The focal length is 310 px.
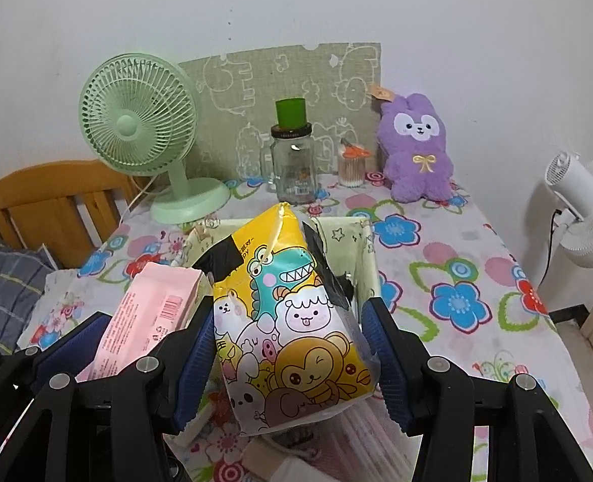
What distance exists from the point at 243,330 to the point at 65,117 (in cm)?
85.9

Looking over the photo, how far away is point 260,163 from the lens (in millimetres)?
677

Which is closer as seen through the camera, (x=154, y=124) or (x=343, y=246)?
(x=343, y=246)

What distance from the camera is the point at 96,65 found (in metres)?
0.536

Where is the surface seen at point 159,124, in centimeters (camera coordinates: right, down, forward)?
(-20.6, -17.3, 41.0)

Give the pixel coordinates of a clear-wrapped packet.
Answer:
[371,433]

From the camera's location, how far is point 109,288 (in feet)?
1.349

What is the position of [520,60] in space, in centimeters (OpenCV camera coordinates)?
(51.3, -39.9, 47.5)

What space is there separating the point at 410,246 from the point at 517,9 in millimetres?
607

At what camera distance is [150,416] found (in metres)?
0.058

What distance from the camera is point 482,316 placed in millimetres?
311

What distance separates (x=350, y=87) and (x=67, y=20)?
0.721 m

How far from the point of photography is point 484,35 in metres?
0.460

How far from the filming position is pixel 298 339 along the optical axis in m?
0.088

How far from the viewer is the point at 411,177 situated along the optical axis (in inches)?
20.28

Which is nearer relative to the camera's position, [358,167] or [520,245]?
[358,167]

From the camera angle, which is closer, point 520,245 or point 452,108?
point 452,108

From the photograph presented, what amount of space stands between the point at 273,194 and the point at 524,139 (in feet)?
2.055
